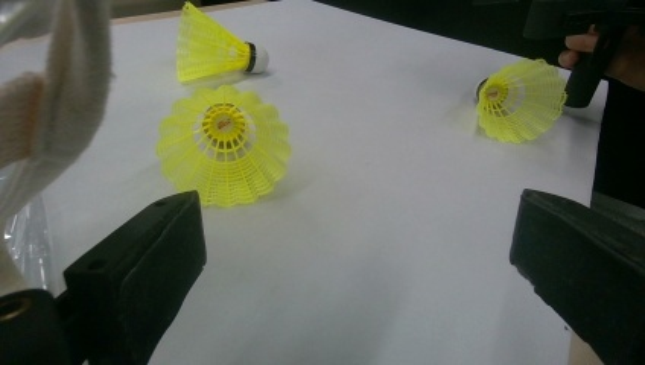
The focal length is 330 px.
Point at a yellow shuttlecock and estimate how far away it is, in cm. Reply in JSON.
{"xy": [222, 146], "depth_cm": 20.9}
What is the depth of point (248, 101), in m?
0.168
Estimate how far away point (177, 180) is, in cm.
16.9
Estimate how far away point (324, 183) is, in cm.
20.7
